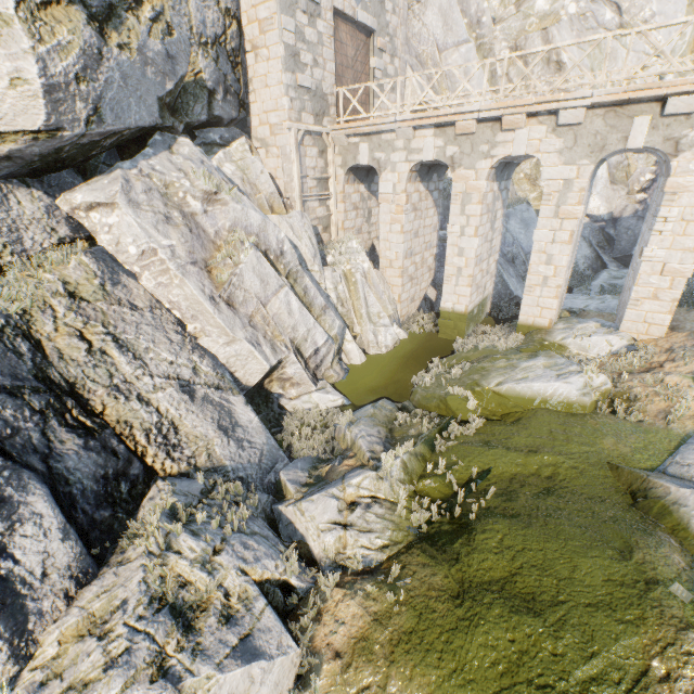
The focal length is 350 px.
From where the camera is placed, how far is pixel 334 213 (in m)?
15.6

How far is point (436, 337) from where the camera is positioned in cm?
1514

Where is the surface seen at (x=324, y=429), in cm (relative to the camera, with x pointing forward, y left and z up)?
(1004, 64, -240)

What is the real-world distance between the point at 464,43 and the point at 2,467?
28553mm

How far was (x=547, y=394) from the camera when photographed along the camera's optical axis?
866 cm

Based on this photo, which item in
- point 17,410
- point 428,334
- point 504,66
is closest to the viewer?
point 17,410

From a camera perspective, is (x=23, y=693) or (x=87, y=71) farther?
(x=87, y=71)

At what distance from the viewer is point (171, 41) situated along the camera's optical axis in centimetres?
938

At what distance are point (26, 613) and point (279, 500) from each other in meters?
4.25

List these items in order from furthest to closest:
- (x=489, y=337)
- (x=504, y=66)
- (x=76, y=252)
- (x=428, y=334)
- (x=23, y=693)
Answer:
(x=428, y=334) → (x=489, y=337) → (x=504, y=66) → (x=76, y=252) → (x=23, y=693)

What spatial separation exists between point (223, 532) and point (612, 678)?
5.52 metres

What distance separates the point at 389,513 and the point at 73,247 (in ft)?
29.2

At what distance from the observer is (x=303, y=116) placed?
13.2 meters

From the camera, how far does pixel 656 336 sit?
10797mm

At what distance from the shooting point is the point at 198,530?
5.71 metres

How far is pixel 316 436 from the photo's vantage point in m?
9.74

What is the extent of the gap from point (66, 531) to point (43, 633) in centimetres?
117

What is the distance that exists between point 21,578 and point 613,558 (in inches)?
320

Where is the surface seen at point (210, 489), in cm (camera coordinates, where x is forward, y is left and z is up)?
(701, 275, -288)

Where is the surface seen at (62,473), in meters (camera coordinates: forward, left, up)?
(5.52, 4.53, -2.01)

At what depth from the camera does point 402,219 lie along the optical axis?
14062 millimetres

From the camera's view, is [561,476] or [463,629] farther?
[561,476]

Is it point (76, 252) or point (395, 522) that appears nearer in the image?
point (395, 522)
